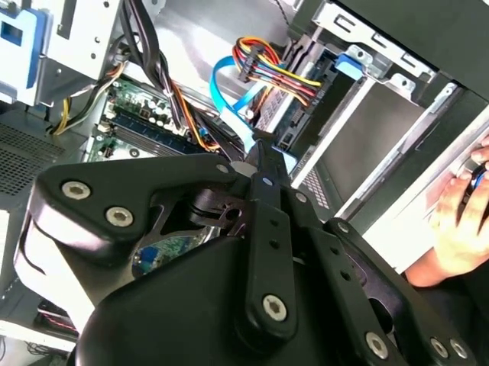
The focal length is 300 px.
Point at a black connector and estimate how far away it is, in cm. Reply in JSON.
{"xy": [257, 49], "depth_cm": 18.7}
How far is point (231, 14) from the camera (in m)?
0.310
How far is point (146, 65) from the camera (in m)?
0.246
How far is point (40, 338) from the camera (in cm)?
31.8
